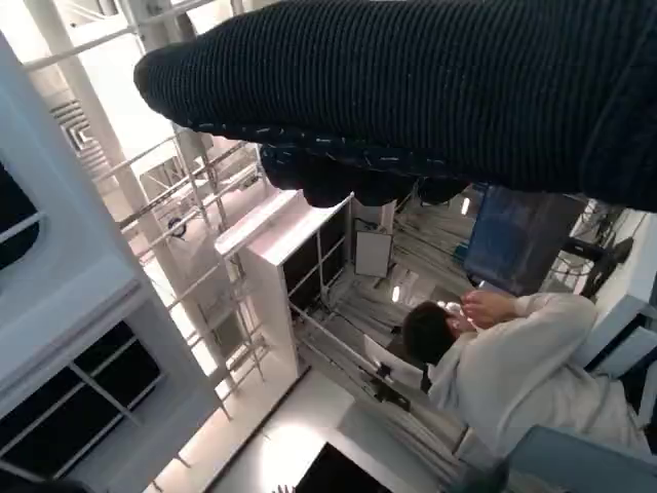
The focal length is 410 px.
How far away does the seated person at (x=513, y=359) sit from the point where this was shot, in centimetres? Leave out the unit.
107.2
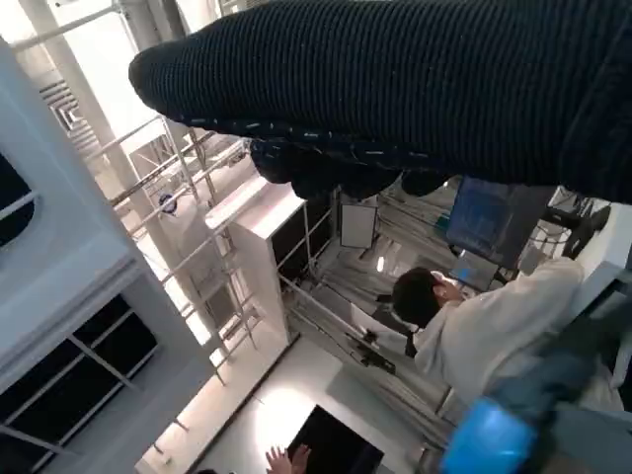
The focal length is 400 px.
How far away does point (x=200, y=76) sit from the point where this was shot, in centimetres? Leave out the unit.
8.1
